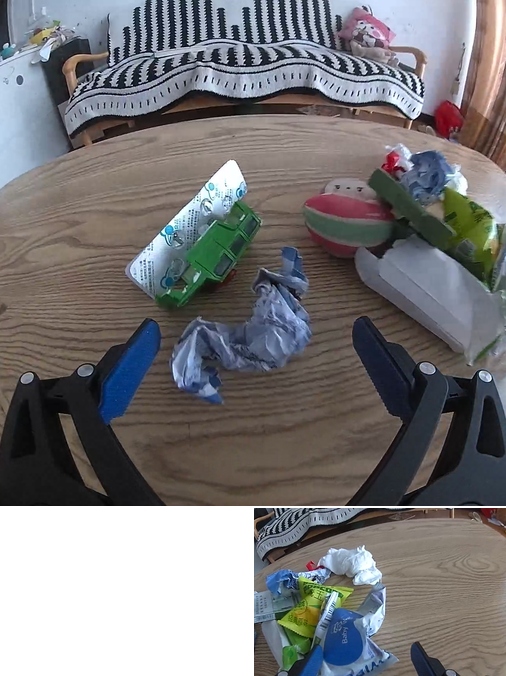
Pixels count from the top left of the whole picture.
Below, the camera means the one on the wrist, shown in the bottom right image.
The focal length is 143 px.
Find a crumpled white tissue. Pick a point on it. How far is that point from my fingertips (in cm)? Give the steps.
Where the fingertips would meet: pixel (368, 648), depth ≈ 12.9 cm
Crumpled white tissue: pixel (352, 563), depth ≈ 20.5 cm
Forward = object depth - fingertip depth = 20.5 - 12.9 = 7.6 cm
Right of the fingertips ≈ -2.3 cm
Down from the fingertips ≈ -10.4 cm
Straight-line distance = sqrt(forward^2 + right^2 + down^2) = sqrt(7.6^2 + (-2.3)^2 + (-10.4)^2) = 13.1 cm
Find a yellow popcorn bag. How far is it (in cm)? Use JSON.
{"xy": [313, 608], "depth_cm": 14.9}
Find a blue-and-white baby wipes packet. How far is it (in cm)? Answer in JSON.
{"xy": [348, 643], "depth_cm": 11.3}
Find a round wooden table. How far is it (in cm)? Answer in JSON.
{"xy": [471, 587], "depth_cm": 16.2}
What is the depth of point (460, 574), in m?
0.179
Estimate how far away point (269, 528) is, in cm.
82.7
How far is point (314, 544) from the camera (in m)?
0.355
